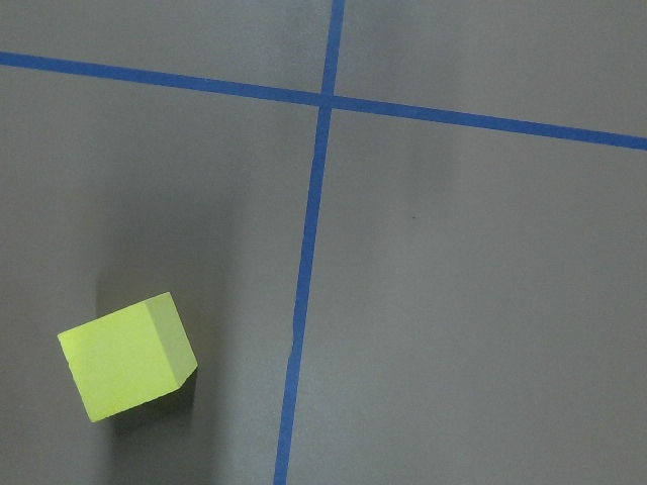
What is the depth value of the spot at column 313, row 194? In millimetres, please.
370 millimeters.
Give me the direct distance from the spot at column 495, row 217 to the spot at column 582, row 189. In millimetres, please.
77 millimeters.
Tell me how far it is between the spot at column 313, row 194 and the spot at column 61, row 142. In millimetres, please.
199 millimeters.
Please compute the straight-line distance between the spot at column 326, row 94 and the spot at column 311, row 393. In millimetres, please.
238 millimeters.
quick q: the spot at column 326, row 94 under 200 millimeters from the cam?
No.
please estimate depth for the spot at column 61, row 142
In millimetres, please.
359 millimeters.
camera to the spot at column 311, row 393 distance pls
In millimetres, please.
369 millimeters.
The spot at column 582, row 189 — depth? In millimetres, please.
382 millimeters.
